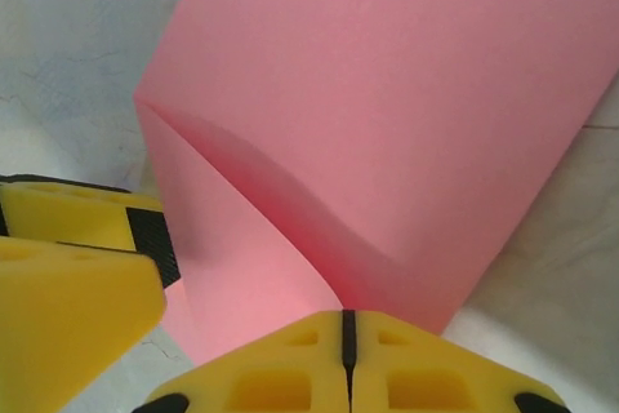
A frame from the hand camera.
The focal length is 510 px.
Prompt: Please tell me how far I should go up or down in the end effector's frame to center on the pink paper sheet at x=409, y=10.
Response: up: 5.4 centimetres

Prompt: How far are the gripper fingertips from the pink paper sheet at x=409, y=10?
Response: 6.1 centimetres

